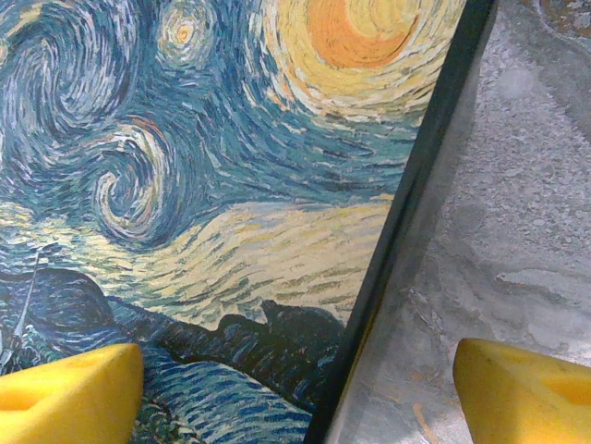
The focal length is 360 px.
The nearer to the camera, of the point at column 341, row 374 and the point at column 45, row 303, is the point at column 341, row 374.
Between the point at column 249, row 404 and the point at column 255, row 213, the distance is 4.7 cm.
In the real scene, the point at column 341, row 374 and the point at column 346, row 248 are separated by 2.9 cm, point to point.
